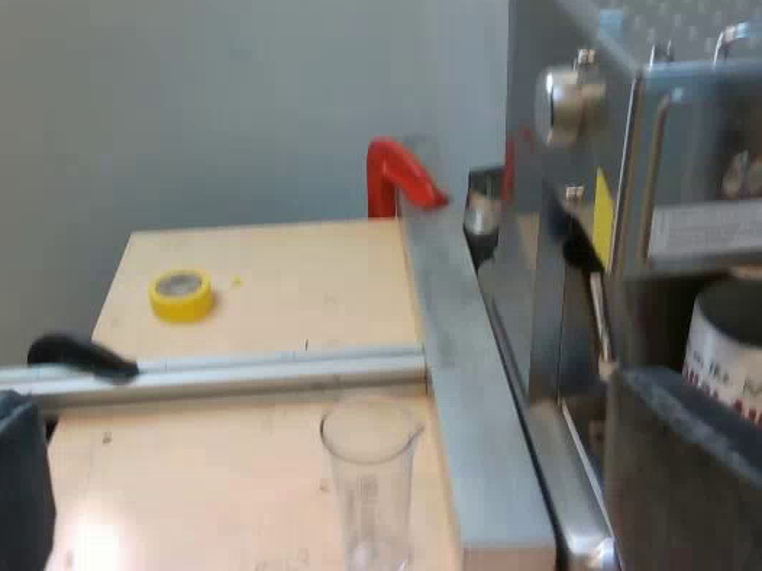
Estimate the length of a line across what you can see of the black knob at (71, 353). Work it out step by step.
Real size ≈ 8.7 cm
Edge pixels: (30, 346), (136, 364)
Apparent size = √((136 − 30)² + (364 − 346)²) = 108 px
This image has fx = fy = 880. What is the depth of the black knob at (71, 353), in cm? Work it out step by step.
Distance = focal length × real size ÷ apparent size = 880 × 8.7 ÷ 108 = 70.9 cm
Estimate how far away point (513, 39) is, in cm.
55.2
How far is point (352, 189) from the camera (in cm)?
105.5
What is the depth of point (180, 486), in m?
0.607
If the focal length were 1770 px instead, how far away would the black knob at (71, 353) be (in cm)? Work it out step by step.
Distance = focal length × real size ÷ apparent size = 1770 × 8.7 ÷ 108 = 142.6 cm
